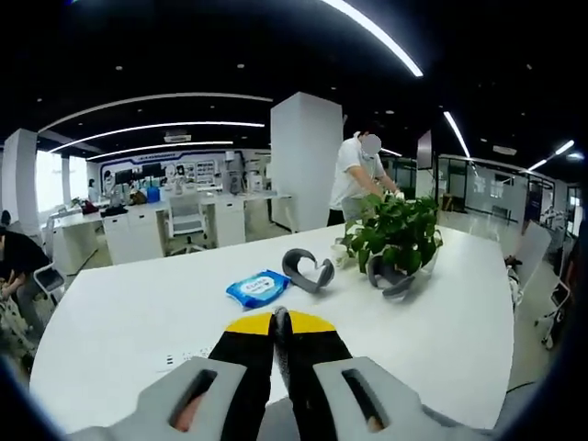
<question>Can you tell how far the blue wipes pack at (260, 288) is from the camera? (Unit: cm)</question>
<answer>54.5 centimeters</answer>
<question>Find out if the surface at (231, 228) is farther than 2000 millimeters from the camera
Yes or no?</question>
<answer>yes</answer>
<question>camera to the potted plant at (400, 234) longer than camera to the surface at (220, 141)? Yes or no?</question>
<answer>no</answer>
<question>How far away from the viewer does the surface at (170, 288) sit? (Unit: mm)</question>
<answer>542 millimeters</answer>
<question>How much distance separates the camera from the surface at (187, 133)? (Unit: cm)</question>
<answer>529.2 centimeters</answer>
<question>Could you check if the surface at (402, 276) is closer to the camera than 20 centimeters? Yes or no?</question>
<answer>no</answer>
